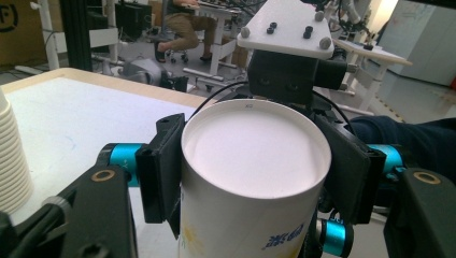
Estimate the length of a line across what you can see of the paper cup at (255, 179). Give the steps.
Physical size: about 4.6 cm
Endpoints: (183, 178), (323, 181)
Size in pixels = sqrt((323 - 183)^2 + (181 - 178)^2) = 140 px
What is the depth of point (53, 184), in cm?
26.1
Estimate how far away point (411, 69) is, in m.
4.284
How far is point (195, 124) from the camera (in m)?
0.092
